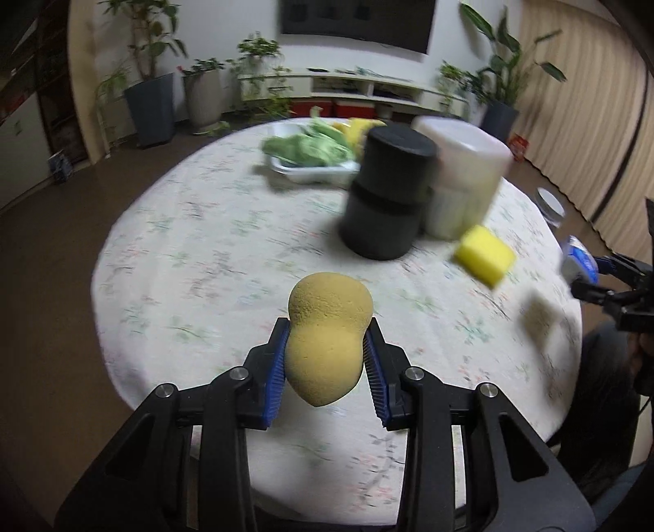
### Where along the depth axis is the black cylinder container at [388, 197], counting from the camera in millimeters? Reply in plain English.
It's about 197 millimeters away.

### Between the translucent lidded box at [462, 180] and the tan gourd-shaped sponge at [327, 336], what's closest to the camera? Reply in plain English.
The tan gourd-shaped sponge.

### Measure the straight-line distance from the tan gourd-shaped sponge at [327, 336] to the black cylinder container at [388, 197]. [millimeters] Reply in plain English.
143 millimeters or so.

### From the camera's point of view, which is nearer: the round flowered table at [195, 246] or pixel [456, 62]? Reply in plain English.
That's the round flowered table at [195, 246].

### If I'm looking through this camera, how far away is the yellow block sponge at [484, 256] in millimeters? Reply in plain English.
Close to 226 millimeters.

